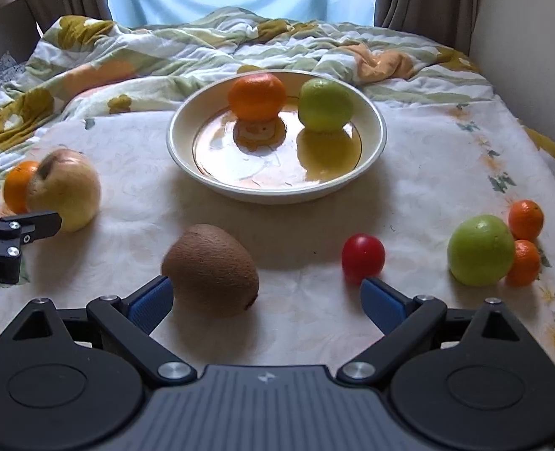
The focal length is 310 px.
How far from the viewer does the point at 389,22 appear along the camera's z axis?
1.084 metres

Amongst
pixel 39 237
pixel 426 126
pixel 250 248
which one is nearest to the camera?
pixel 39 237

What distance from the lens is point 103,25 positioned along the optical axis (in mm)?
758

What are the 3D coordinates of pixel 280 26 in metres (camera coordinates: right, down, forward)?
(0.017, -0.699, 0.948)

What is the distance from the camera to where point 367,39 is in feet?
2.977

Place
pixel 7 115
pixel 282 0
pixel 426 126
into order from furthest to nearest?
1. pixel 282 0
2. pixel 7 115
3. pixel 426 126

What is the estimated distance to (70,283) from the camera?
0.199 m

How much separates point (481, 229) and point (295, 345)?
140 millimetres

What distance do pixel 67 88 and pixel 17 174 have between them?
0.698 m

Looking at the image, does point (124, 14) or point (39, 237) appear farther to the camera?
point (124, 14)

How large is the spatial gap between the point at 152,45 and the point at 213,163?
2.386ft

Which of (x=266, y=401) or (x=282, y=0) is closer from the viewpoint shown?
(x=266, y=401)

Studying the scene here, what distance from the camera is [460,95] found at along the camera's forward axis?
2.201 ft

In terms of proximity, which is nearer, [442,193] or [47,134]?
[442,193]

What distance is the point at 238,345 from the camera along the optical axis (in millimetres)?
177

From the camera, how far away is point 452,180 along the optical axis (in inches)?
10.16

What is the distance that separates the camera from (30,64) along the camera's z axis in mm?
717

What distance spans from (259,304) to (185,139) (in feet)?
0.545

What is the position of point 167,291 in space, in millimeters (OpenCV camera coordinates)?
(-43, 27, 117)

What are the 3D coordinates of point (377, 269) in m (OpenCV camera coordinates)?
(0.063, 0.028, 0.190)

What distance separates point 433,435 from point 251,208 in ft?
0.701

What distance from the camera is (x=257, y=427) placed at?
44mm

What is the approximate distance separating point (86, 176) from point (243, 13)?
3.717 feet
